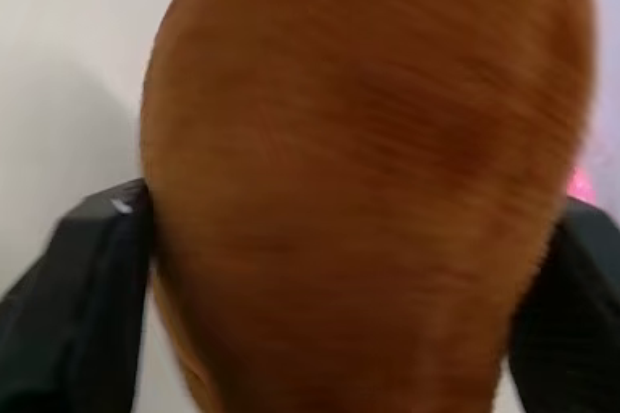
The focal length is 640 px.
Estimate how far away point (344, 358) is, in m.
0.066
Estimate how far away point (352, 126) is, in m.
0.068
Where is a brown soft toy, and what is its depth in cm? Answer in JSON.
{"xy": [370, 81], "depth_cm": 6.8}
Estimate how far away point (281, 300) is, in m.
0.070
